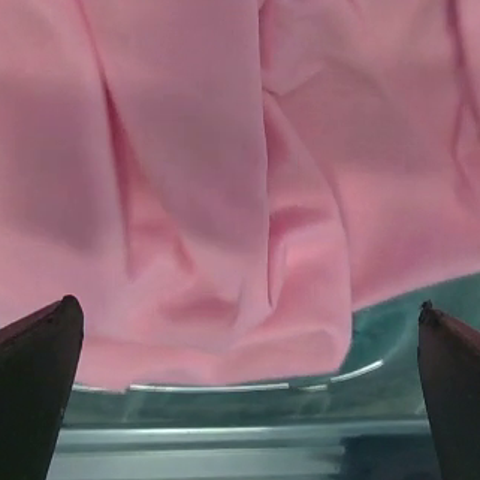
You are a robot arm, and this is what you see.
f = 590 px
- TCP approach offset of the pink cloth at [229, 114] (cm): 4.7
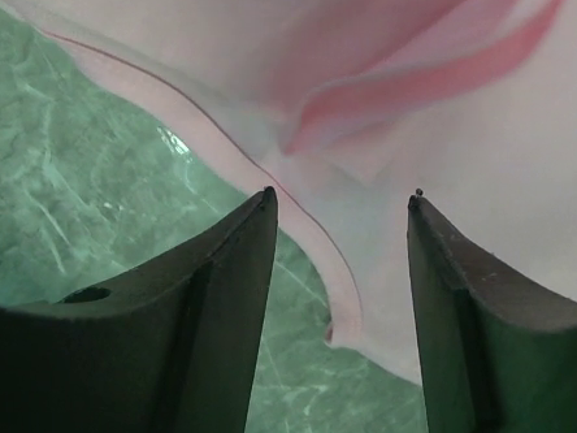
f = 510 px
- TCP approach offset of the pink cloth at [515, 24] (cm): 7.4
